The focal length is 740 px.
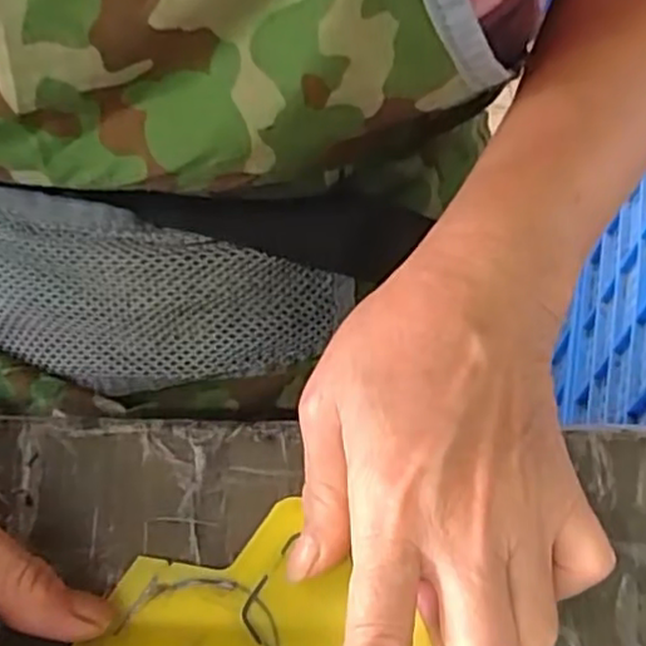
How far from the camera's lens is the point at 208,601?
0.737ft

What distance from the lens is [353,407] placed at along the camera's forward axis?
0.212 metres

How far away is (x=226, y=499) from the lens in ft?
0.802

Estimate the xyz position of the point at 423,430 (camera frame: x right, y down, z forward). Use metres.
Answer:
(0.028, 0.032, 0.203)

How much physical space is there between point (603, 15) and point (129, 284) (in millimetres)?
192

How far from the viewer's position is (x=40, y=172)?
238 millimetres

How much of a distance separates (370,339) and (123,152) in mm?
90

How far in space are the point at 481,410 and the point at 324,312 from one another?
0.409ft

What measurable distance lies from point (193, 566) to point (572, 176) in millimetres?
175

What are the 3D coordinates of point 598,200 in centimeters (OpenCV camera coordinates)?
(9.0, -3.6, 24.9)

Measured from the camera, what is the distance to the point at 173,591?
22.6 cm

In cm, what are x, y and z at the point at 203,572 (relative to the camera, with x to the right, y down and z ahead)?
(-3.9, 8.3, 22.9)

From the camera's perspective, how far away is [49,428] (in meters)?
0.255

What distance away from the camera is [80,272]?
0.303 meters

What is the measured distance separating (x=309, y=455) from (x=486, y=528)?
0.060 m

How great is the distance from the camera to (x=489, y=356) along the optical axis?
213 mm

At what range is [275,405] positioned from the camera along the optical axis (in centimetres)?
31.6

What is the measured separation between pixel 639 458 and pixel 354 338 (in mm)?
116
